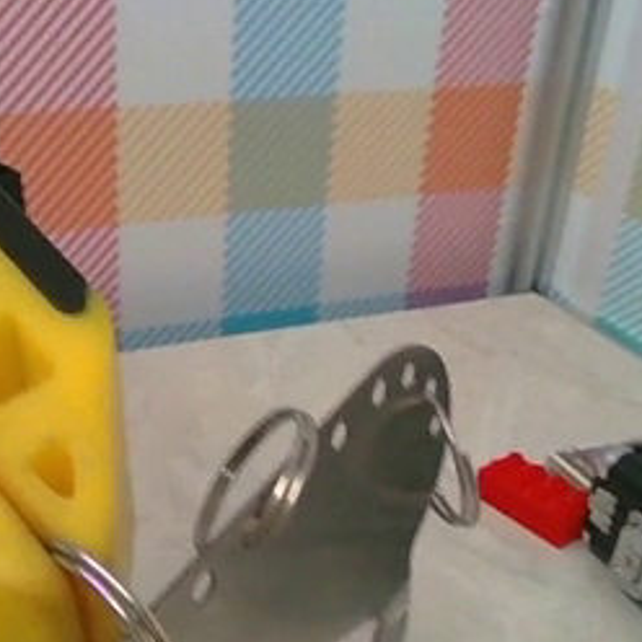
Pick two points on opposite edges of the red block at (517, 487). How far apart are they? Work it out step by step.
Physical size ≈ 6.4 cm
Opposite edges: (484, 466), (580, 526)
Size in the image = √((580 - 484)² + (526 - 466)²) = 113 px
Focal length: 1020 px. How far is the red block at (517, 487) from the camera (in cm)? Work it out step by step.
Depth = focal length × physical size / size in the image = 1020 × 6.4 / 113 = 57.8 cm
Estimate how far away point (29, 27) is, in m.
0.66
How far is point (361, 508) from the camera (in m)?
0.14
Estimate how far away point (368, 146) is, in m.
0.81
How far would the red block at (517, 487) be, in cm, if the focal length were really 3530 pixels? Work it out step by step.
Depth = focal length × physical size / size in the image = 3530 × 6.4 / 113 = 199.9 cm
